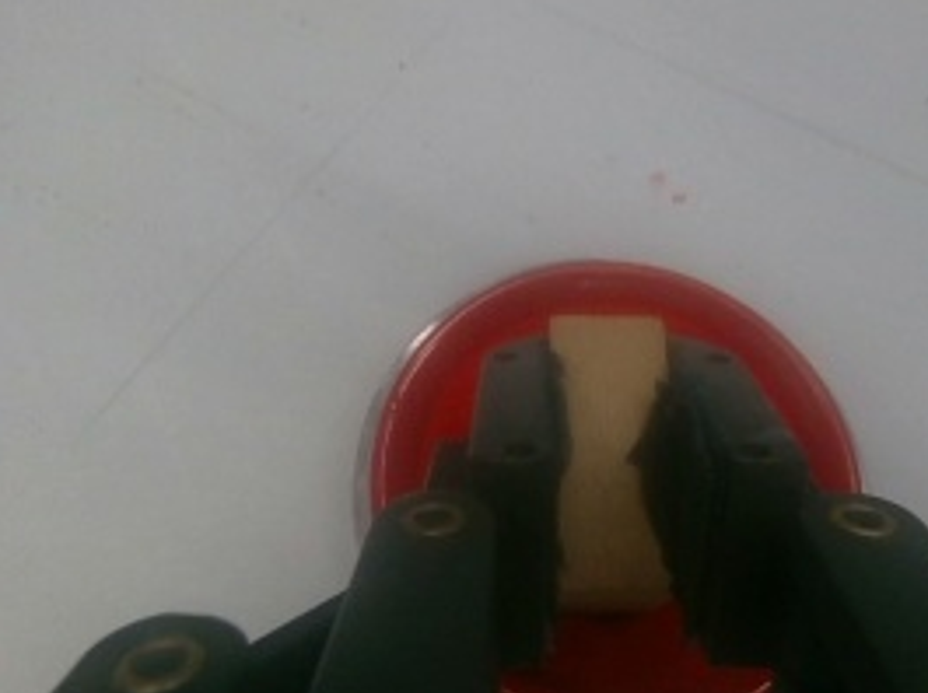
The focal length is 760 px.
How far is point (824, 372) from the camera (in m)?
0.145
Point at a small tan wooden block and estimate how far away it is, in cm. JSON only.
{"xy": [607, 348], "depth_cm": 9.5}
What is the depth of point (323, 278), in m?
0.144
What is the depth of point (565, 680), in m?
0.103
